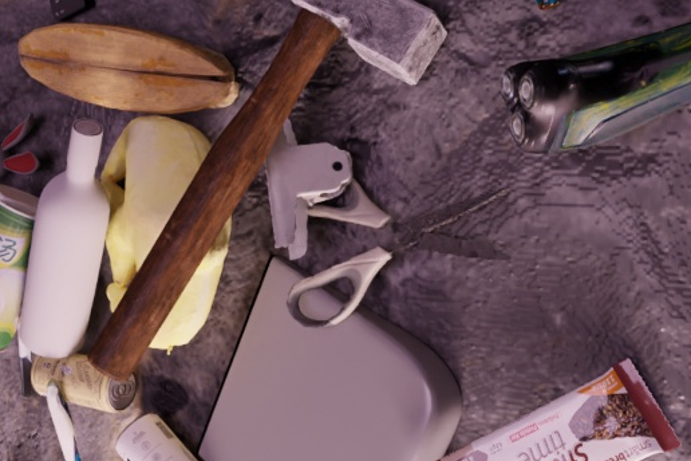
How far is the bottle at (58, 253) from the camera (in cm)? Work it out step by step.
Edge pixels: (88, 119), (49, 357)
Physical size parallel to the image plane ≈ 17.6 cm
Apparent size = √((88 − 49)² + (357 − 119)²) = 241 px
Focal length ≈ 1230 px
Distance from the camera = focal length × physical size / apparent size = 1230 × 17.6 / 241 = 89.8 cm
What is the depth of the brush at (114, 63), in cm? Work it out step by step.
Edge pixels: (18, 52), (239, 88)
Physical size parallel to the image plane ≈ 16.2 cm
Apparent size = √((239 − 18)² + (88 − 52)²) = 224 px
Distance from the camera = focal length × physical size / apparent size = 1230 × 16.2 / 224 = 89.0 cm
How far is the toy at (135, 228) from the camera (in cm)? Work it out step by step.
Edge pixels: (154, 115), (168, 353)
Physical size parallel to the image plane ≈ 16.8 cm
Apparent size = √((168 − 154)² + (353 − 115)²) = 238 px
Distance from the camera = focal length × physical size / apparent size = 1230 × 16.8 / 238 = 86.8 cm
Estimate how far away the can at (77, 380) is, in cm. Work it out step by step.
Edge pixels: (30, 367), (137, 393)
Physical size parallel to the image plane ≈ 8.4 cm
Apparent size = √((137 − 30)² + (393 − 367)²) = 110 px
Distance from the camera = focal length × physical size / apparent size = 1230 × 8.4 / 110 = 93.9 cm
